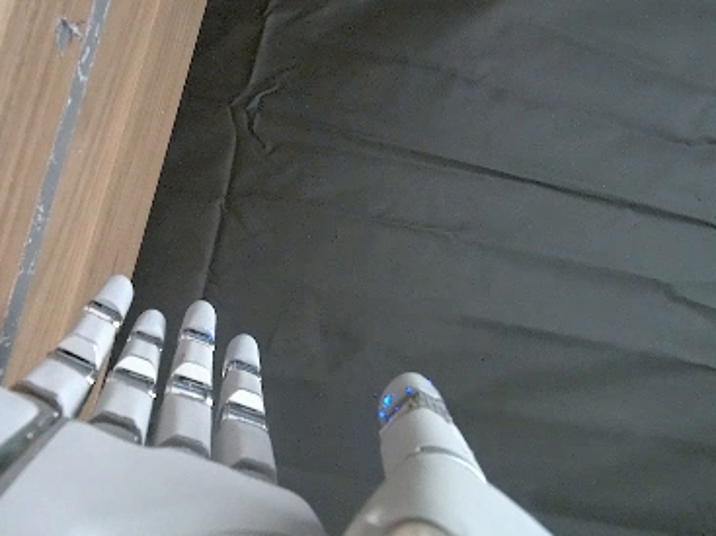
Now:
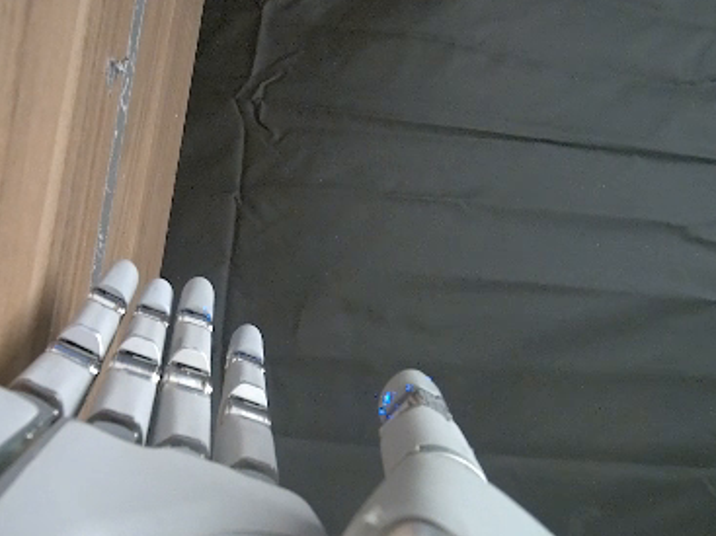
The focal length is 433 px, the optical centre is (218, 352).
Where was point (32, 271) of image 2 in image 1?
out of view
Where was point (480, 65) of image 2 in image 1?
[479, 100]
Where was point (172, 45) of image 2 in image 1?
[159, 35]
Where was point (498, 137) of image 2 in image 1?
[492, 174]
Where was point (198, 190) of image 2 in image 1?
[183, 192]
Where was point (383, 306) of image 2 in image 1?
[362, 332]
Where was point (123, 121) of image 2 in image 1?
[81, 92]
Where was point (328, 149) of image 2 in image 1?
[320, 166]
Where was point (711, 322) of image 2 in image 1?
[696, 385]
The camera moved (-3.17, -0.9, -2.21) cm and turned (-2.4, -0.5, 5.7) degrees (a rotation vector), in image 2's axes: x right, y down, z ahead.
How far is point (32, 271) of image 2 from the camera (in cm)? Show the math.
In image 1: out of view, so can't triangulate
Depth by eye ≈ 17.3 cm
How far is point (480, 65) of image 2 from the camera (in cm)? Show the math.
In image 1: (479, 100)
Lens distortion: small, but non-square pixels can throw off triangulation
Depth by eye ≈ 55.6 cm
